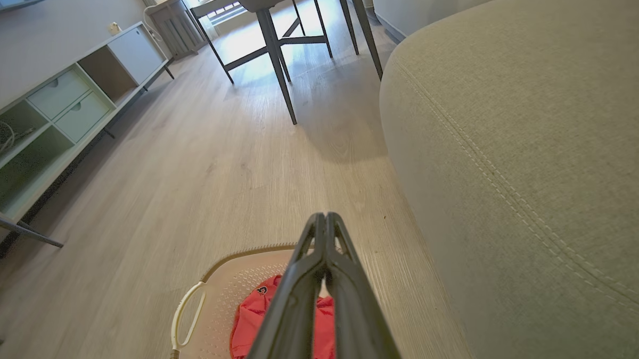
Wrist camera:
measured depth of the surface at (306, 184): 0.807 meters.
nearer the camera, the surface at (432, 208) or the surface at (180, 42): The surface at (432, 208).
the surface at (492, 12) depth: 0.360 meters.
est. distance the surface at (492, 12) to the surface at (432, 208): 0.292 meters.
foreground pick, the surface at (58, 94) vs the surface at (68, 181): The surface at (58, 94).
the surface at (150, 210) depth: 1.035 meters.
